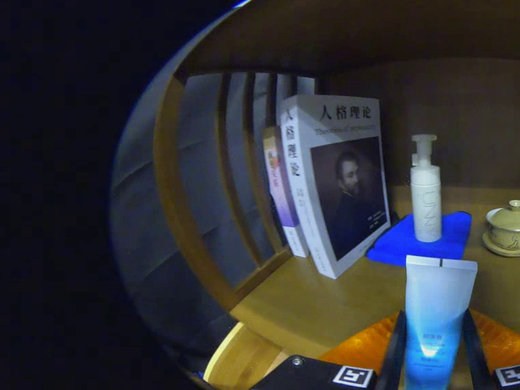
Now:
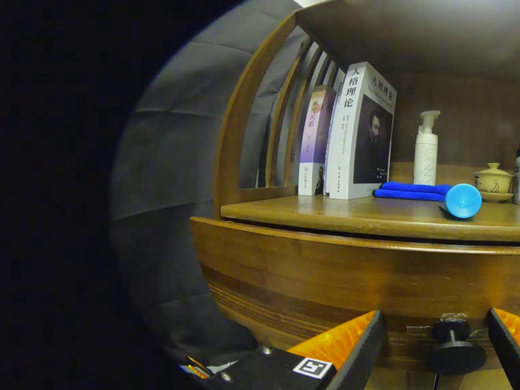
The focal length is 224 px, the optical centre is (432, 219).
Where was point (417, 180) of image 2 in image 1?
[417, 230]
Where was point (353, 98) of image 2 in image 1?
[297, 161]
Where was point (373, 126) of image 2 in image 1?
[346, 175]
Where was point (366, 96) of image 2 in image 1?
[316, 148]
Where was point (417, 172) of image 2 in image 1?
[416, 220]
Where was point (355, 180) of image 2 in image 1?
[338, 255]
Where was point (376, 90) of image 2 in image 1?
[335, 124]
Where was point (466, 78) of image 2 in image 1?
[479, 58]
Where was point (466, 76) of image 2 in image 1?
[478, 56]
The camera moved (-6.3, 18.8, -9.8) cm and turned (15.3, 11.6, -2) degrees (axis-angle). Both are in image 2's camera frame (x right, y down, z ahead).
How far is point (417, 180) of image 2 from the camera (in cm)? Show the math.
In image 1: (417, 230)
Lens distortion: too large to triangulate
Depth: about 41.0 cm
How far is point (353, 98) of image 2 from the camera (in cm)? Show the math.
In image 1: (297, 161)
Lens distortion: too large to triangulate
Depth: about 28.0 cm
